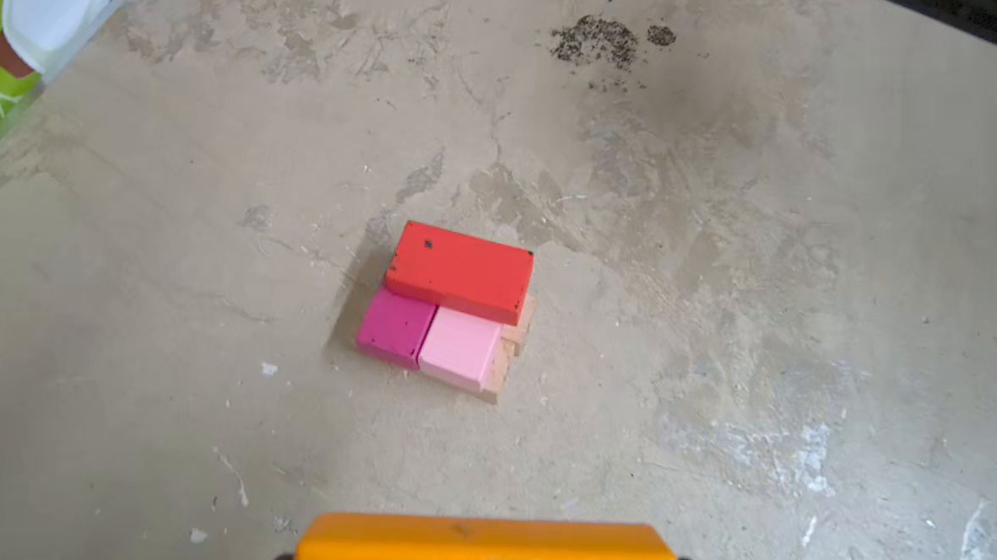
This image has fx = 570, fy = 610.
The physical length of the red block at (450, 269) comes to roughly 2 inches.
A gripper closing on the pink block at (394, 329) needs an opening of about 1 inch.
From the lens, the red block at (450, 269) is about 10 inches away.
